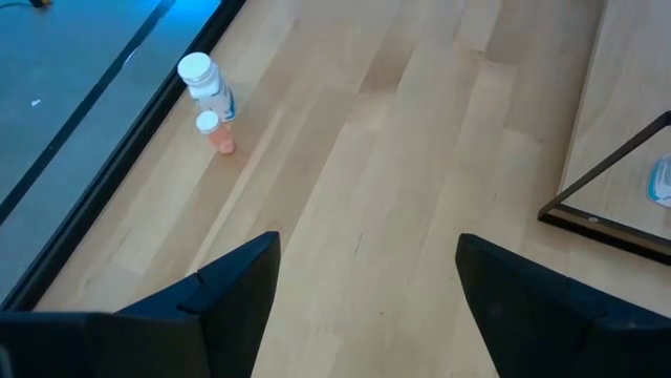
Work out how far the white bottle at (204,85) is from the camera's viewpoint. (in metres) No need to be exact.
It's 0.40 metres away.

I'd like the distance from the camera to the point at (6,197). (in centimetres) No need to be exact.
Maybe 151 centimetres.

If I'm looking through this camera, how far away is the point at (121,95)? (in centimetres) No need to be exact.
The camera is 170 centimetres from the point at (121,95).

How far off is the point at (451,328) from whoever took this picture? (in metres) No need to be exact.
0.33 metres or so.

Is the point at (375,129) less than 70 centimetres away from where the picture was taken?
Yep.

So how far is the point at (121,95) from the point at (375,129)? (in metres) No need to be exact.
1.75 metres

